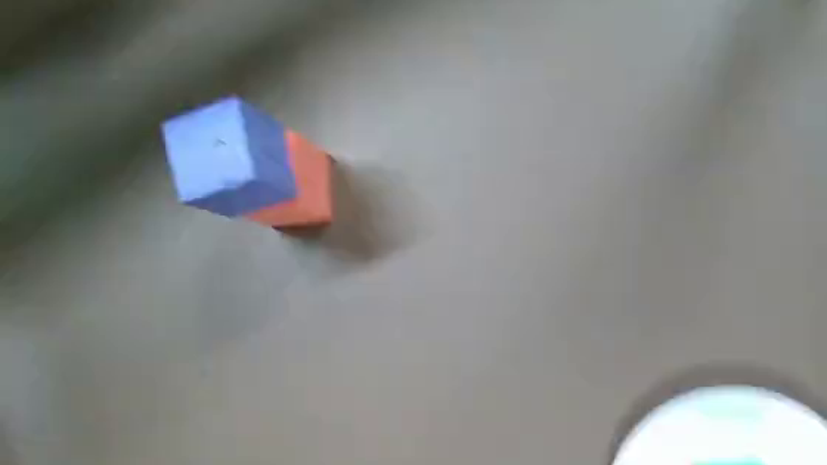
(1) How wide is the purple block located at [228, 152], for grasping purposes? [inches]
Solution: I'd estimate 3.1 inches.
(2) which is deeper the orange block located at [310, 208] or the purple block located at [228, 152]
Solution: The orange block is the more distant one.
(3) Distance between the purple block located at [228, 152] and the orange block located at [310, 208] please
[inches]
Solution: ~3.6 inches
